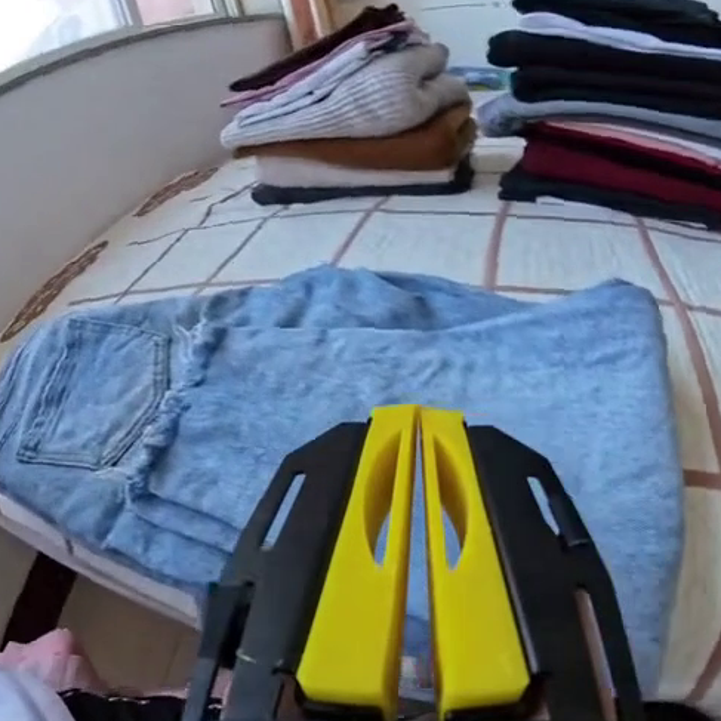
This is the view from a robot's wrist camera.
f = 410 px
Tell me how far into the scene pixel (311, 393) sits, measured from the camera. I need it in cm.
Approx. 33.6 cm

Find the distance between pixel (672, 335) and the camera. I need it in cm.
Approx. 33.2 cm

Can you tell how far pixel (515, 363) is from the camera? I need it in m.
Approx. 0.293 m

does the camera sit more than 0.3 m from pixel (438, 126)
Yes

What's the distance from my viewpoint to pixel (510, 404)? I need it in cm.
Approx. 27.8 cm

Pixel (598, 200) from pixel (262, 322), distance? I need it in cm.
Approx. 52.5 cm

